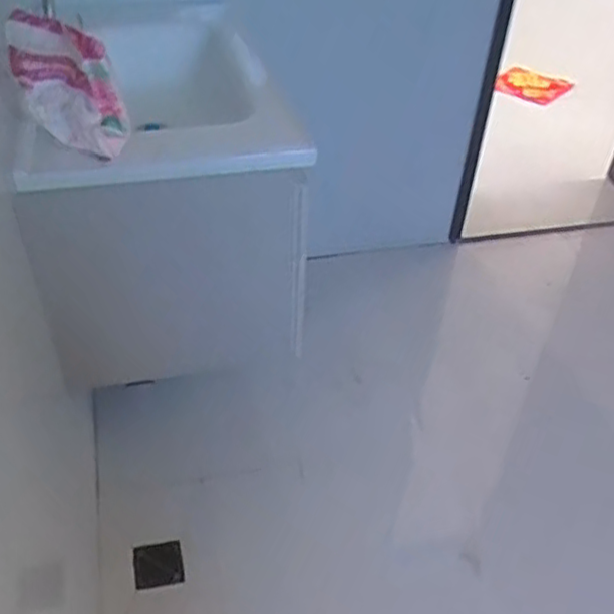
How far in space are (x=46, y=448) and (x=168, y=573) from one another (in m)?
0.359

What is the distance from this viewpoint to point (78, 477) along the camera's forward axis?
4.767ft

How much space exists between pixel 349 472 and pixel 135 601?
2.096 ft

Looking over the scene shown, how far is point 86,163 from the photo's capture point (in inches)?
41.90

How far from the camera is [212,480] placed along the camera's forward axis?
1628 millimetres

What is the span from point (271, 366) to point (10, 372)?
1.812 feet

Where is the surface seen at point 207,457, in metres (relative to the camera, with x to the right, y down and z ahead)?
(-0.235, 0.356, 1.621)

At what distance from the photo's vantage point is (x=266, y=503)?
169.3cm

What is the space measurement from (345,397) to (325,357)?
5.12 inches

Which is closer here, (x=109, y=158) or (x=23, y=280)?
(x=109, y=158)

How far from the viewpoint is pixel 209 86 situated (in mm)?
1448

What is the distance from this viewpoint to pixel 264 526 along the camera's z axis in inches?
66.66

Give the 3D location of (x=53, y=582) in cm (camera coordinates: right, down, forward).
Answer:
(-50.8, 55.2, 136.7)

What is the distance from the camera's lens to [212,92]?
1.445 metres

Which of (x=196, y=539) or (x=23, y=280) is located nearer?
(x=23, y=280)

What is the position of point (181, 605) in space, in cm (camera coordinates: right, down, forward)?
(-25.5, 60.4, 138.6)

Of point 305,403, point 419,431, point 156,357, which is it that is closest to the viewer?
point 156,357

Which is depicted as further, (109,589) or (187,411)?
(187,411)

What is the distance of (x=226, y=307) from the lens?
1460 mm

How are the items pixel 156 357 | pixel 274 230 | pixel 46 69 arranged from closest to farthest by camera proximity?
pixel 46 69 → pixel 274 230 → pixel 156 357

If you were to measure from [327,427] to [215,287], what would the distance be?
0.543 m

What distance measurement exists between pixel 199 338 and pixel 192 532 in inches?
18.53

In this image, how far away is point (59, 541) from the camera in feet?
4.535
